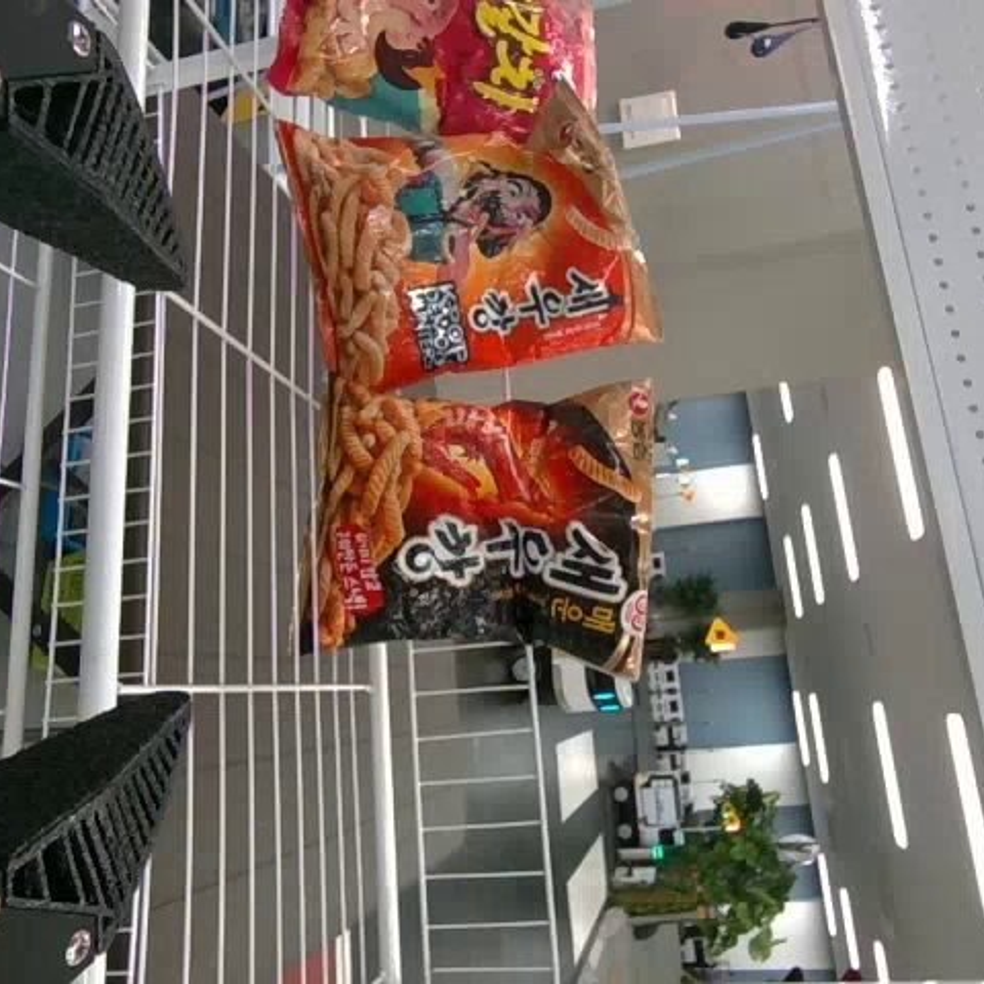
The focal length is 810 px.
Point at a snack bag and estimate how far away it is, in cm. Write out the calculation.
Position in the image: (466, 255)
Endpoints: (311, 261), (623, 203)
Size in pixels = sqrt((623 - 311)^2 + (261 - 203)^2) = 317 px
Real size ≈ 19.5 cm
Depth = focal length * real size / size in pixels = 810 * 19.5 / 317 = 49.8 cm
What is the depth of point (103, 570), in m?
0.280
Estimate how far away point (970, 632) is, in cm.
44.9
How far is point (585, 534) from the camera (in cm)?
44.9
